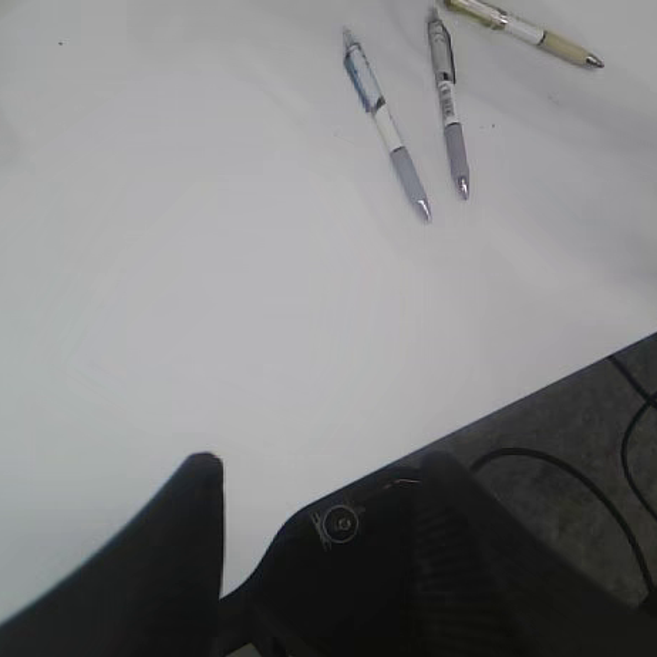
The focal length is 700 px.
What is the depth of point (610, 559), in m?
1.25
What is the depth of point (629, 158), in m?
0.53
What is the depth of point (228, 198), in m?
0.45
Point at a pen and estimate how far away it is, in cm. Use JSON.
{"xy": [354, 60], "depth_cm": 49.0}
